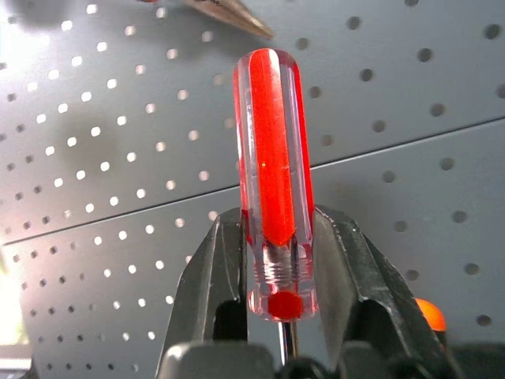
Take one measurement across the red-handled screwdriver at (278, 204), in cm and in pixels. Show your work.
Physical size: about 2.3 cm
Endpoints: (242, 207), (312, 202)
Size in pixels = sqrt((312 - 242)^2 + (207 - 202)^2) = 70 px
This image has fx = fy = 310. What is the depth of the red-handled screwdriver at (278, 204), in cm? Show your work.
Depth = focal length * physical size / size in pixels = 310 * 2.3 / 70 = 10.2 cm
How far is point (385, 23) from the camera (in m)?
0.15
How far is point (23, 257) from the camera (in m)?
0.25
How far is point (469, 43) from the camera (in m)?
0.14
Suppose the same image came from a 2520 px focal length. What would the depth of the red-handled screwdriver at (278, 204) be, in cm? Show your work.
Depth = focal length * physical size / size in pixels = 2520 * 2.3 / 70 = 82.8 cm
